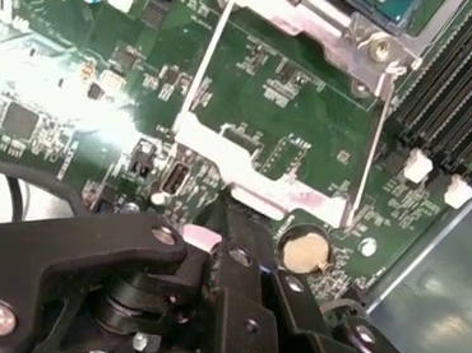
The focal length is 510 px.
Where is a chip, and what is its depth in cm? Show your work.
Location: (19, 121)
Edge pixels: (6, 116), (33, 129)
Apparent size = √((33 − 6)² + (129 − 116)²) = 30 px
Physical size ≈ 1.1 cm
Depth = focal length × physical size ÷ apparent size = 510 × 1.1 ÷ 30 = 18.7 cm
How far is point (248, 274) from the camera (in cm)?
12.2
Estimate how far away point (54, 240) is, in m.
0.091
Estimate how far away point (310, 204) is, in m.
0.149
